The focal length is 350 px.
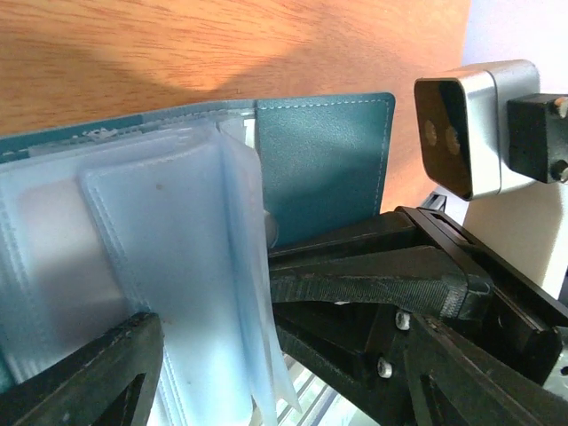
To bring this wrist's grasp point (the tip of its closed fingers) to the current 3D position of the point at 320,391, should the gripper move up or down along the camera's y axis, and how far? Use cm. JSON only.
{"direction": "down", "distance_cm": 10.6}

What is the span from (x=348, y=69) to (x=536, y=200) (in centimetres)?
12.9

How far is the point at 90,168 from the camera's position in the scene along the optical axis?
0.247ft

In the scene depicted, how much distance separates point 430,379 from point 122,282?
0.079 meters

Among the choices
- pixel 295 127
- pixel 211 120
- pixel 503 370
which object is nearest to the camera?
pixel 503 370

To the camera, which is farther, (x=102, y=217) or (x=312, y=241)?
(x=312, y=241)

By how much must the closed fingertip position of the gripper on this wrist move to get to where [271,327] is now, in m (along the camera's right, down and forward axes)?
(-0.004, 0.006, 0.021)

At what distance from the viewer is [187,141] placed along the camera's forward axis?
9.0 centimetres

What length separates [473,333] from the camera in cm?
10.9

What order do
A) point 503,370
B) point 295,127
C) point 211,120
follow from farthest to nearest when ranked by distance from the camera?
point 295,127
point 211,120
point 503,370

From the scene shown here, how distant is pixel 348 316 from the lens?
0.147m

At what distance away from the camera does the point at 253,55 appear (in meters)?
0.134

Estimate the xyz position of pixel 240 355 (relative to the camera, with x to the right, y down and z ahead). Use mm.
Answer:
(-14, 50, 119)

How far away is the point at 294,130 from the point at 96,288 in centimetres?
8.2

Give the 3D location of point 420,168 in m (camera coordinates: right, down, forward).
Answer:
(0.168, -0.051, 0.419)

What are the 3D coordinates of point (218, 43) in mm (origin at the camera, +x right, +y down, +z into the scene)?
(-21, -57, 118)

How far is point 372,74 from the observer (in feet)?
0.777

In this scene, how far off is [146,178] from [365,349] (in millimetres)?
102

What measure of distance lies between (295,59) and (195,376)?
13.4 cm

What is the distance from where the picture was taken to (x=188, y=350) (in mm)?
102

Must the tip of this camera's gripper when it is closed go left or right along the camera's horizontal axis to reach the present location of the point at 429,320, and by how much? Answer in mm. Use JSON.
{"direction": "right", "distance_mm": 37}

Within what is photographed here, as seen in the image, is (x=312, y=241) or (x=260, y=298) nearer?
(x=260, y=298)

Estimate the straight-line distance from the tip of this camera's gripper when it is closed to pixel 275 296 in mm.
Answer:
27

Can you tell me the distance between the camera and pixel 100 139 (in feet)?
0.280

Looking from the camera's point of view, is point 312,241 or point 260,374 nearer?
point 260,374

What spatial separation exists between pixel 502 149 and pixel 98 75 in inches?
4.63

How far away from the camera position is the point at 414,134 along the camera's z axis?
36.4cm
